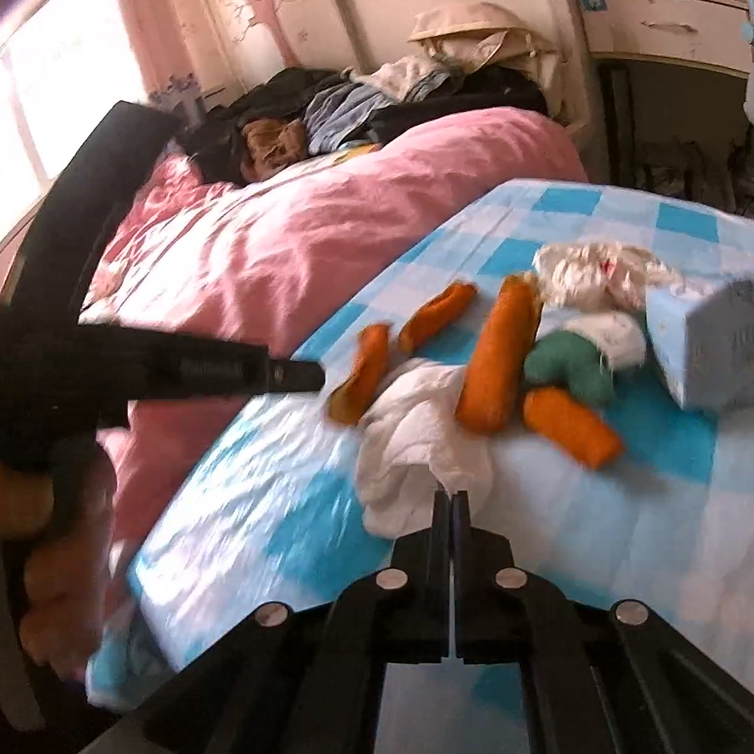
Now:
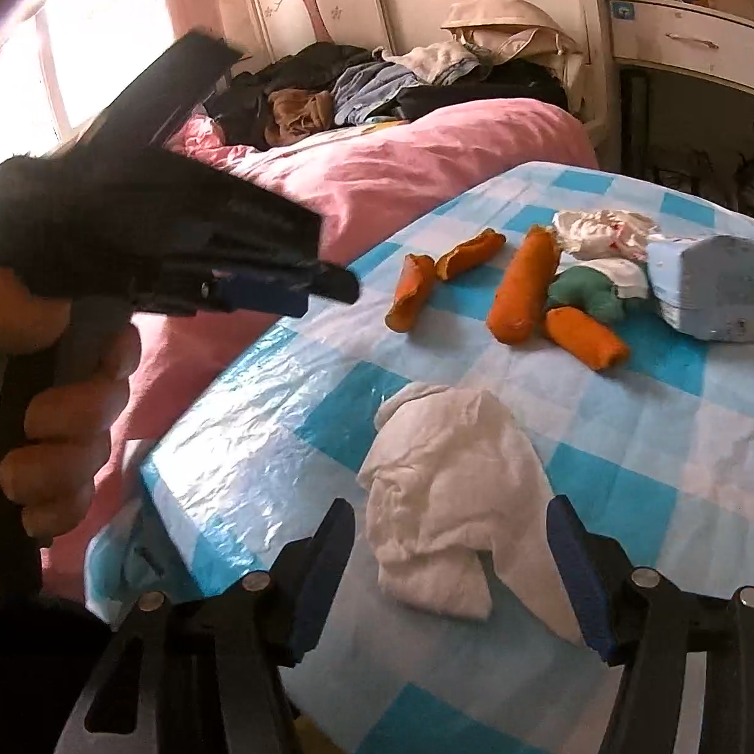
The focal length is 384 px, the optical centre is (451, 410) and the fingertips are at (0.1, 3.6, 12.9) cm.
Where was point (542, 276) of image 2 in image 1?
[519, 347]
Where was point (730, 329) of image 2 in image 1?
[746, 391]
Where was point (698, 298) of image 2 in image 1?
[708, 364]
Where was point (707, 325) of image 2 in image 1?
[718, 393]
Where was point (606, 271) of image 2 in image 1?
[594, 336]
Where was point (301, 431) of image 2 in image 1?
[266, 552]
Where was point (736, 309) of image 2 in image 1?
[753, 368]
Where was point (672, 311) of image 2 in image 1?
[677, 386]
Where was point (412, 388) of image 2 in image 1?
[373, 505]
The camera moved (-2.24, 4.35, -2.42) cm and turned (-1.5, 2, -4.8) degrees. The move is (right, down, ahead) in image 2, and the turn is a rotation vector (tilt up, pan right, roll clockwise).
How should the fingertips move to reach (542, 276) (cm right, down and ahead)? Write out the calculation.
Match in image 1: (519, 347)
Lens distortion: too large to triangulate
Depth ≈ 19.6 cm
Right of the camera ≈ 5.0 cm
Down from the camera ≈ -7.3 cm
From the fingertips = (right, down, depth) - fingertips = (5.0, -7.3, 19.6) - (0.1, 3.6, 12.9) = (4.9, -10.9, 6.7) cm
Between the fingers? no
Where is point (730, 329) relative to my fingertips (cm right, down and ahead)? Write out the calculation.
Match in image 1: (746, 391)
Lens distortion: too large to triangulate
Depth ≈ 17.1 cm
Right of the camera ≈ 15.8 cm
Down from the camera ≈ -4.6 cm
From the fingertips = (right, down, depth) - fingertips = (15.8, -4.6, 17.1) - (0.1, 3.6, 12.9) = (15.7, -8.2, 4.2) cm
Between the fingers? no
